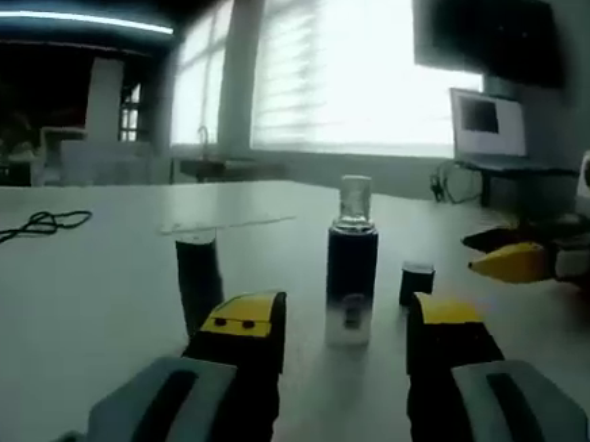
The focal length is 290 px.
1. Distance to point (165, 72) exceeds distance to point (202, 11) by how much? Use a full sentence.
In this image, point (165, 72) is behind point (202, 11) by roughly 97 centimeters.
2. Distance to point (118, 60) exceeds distance to point (416, 235) by how much? Use a full sentence.
In this image, point (118, 60) is behind point (416, 235) by roughly 302 centimeters.
3. Distance to point (303, 62) exceeds distance to point (501, 243) by how much? Use a full sentence.
In this image, point (303, 62) is behind point (501, 243) by roughly 150 centimeters.
4. How much distance lies between point (416, 235) and point (118, 60), point to point? Use a full sentence.
The segment joining point (416, 235) and point (118, 60) has a length of 505 centimeters.
5. need distance point (501, 243) to point (303, 62)
Tell me briefly.
As the crow flies, point (501, 243) to point (303, 62) is 186 centimeters.
6. what is distance of point (382, 42) to the camera
Use a full sentence.
From the look of it, point (382, 42) is 125 centimeters from the camera.
7. So how far is point (382, 42) from point (202, 11)? Use a full sentence.
Measured point to point, point (382, 42) and point (202, 11) are 299 centimeters apart.
